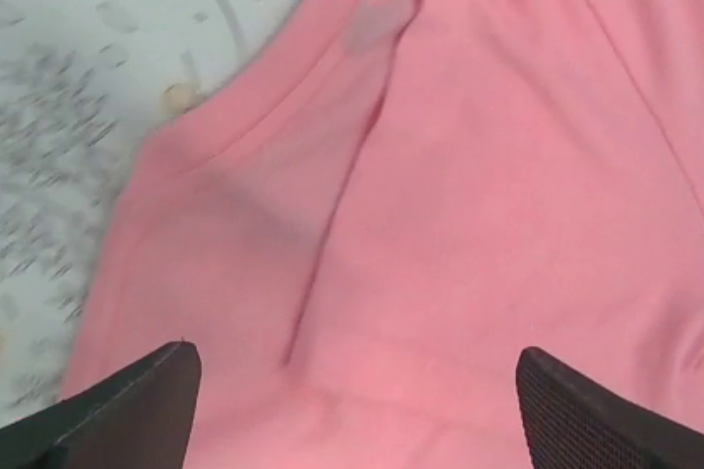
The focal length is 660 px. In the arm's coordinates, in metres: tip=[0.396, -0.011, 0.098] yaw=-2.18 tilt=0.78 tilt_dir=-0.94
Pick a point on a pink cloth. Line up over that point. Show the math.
Pink cloth: pixel (526, 125)
Going straight down, the gripper lands at: (283, 300)
Gap right in the picture: about 0.089 m
Gap up in the picture: about 0.061 m
Picture right, in the arm's axes = (cos(yaw), sin(yaw)) = (cos(-2.18), sin(-2.18)) = (-0.572, -0.820)
Picture up, in the arm's axes = (-sin(yaw), cos(yaw)) = (0.820, -0.572)
Move = gap right * picture right + gap up * picture up = 0.089 * (-0.572, -0.820) + 0.061 * (0.820, -0.572) = (-0.001, -0.108) m
Target = tip + move = (0.396, -0.011) + (-0.001, -0.108) = (0.395, -0.119) m
Distance to move = sqrt((-0.001)^2 + (-0.108)^2) = 0.108 m
Lined up to begin with (within 0.02 m)? 0.108 >= 0.02, so no
